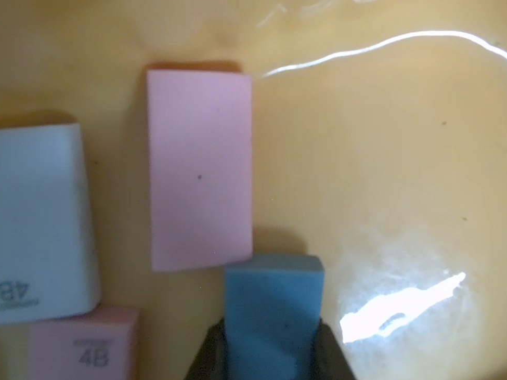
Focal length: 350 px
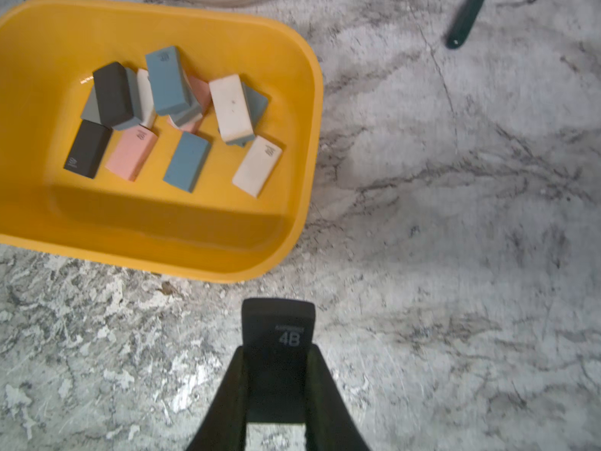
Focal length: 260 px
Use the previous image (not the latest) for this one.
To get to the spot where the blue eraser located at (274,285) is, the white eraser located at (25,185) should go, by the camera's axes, 55mm right, 22mm down and 4mm forward.
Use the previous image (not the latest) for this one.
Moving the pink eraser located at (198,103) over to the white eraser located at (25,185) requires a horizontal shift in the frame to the left.
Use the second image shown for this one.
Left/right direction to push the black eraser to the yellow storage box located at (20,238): left.
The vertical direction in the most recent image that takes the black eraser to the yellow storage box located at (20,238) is up.
